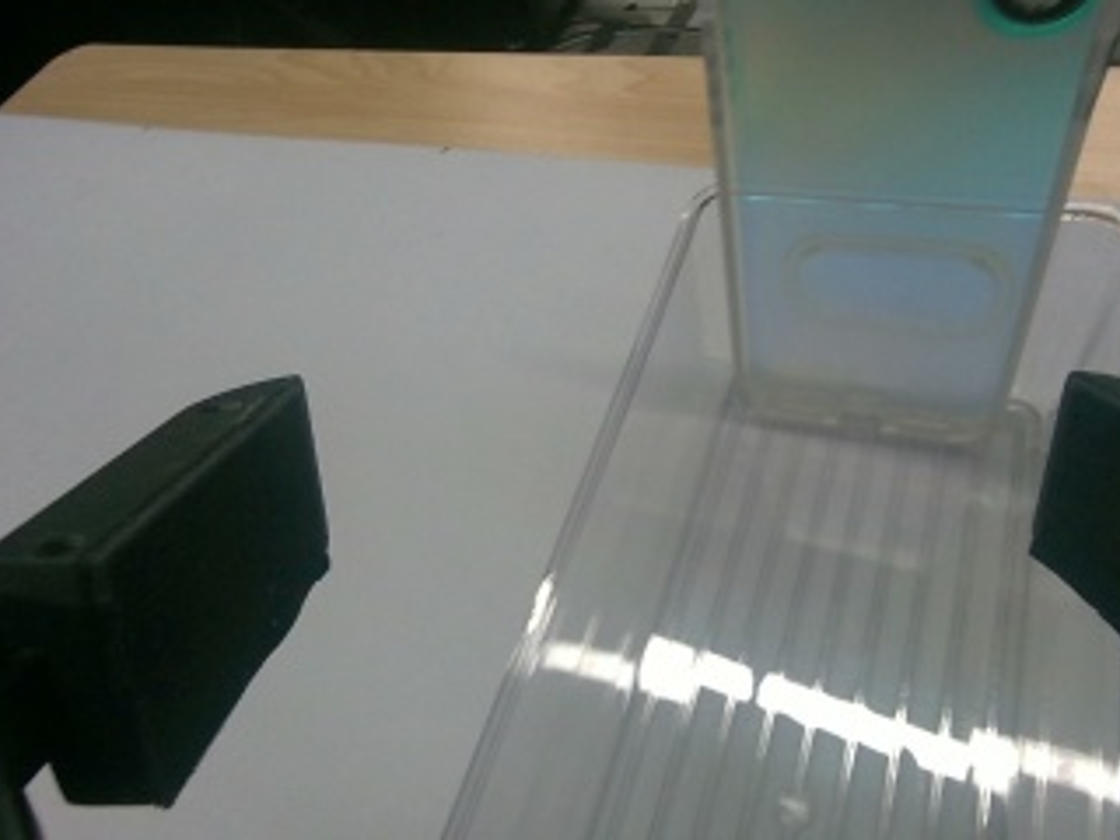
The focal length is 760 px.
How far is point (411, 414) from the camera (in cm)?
26.8
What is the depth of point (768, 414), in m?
0.234
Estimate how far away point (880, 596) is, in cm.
19.7
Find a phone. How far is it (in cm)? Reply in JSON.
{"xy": [890, 211], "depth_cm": 17.7}
